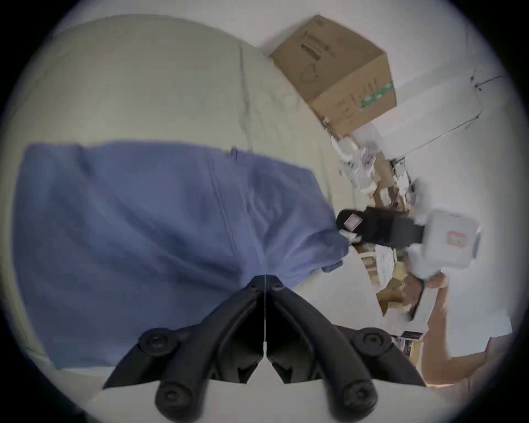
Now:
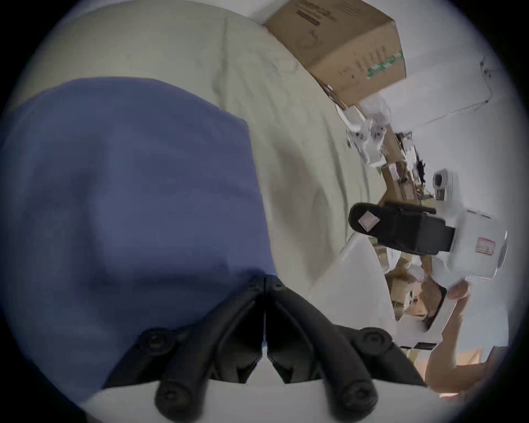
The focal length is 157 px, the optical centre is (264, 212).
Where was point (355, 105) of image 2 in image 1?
[349, 135]
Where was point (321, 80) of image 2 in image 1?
[319, 113]
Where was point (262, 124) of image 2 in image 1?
[274, 157]
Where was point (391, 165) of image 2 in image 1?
[383, 190]
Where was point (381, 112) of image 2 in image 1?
[373, 141]
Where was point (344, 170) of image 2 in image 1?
[335, 193]
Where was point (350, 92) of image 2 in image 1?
[345, 123]
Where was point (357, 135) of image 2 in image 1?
[349, 164]
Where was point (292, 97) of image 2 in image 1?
[295, 133]
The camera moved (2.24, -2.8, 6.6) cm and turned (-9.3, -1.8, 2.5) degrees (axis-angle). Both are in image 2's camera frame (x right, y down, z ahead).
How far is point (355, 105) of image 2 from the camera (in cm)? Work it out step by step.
Same point in image 1: (349, 135)
Lens distortion: too large to triangulate
Depth by eye ~ 77.1 cm
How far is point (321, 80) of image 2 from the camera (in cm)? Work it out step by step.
Same point in image 1: (319, 113)
Lens distortion: too large to triangulate
Depth by eye ~ 52.6 cm
